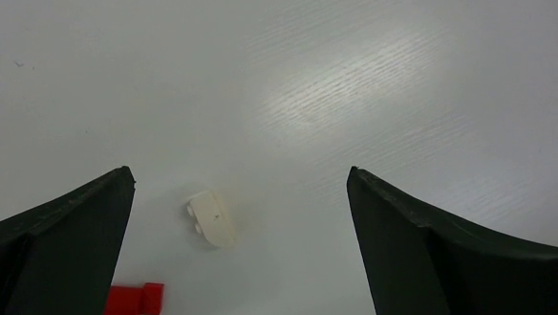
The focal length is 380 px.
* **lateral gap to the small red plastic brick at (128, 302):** Left by 4 in
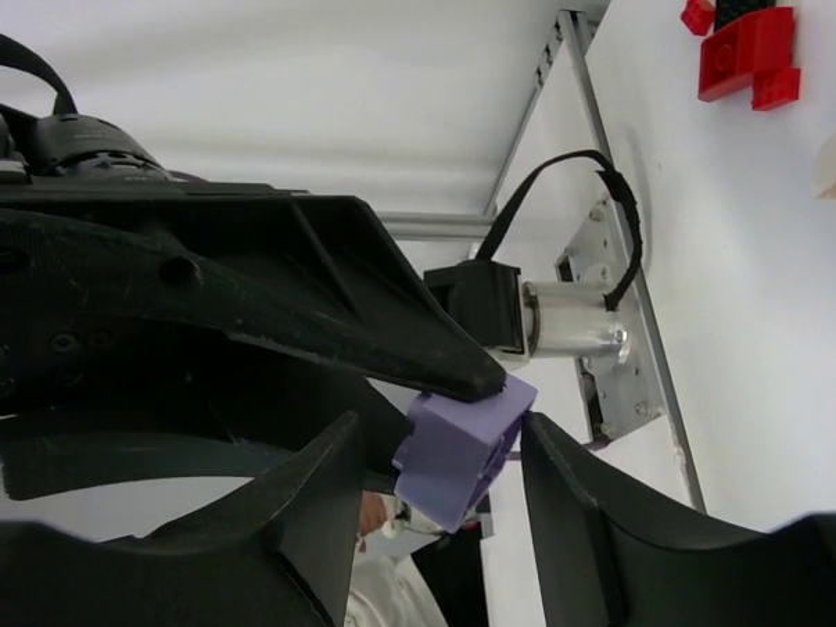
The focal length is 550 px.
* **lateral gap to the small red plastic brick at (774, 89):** Right by 7 in
